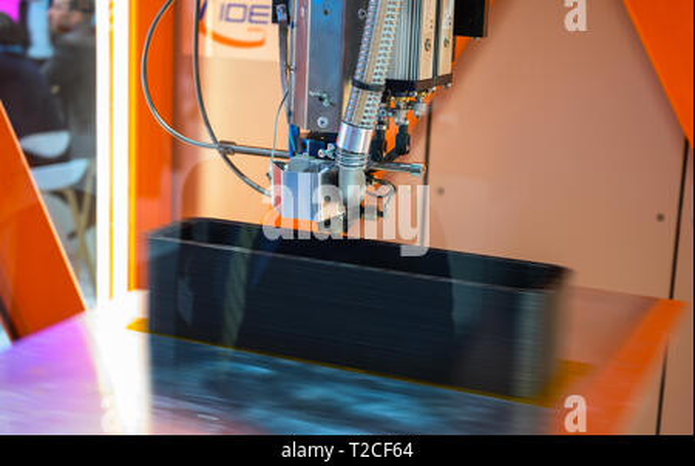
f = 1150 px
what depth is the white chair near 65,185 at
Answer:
~4.74 metres
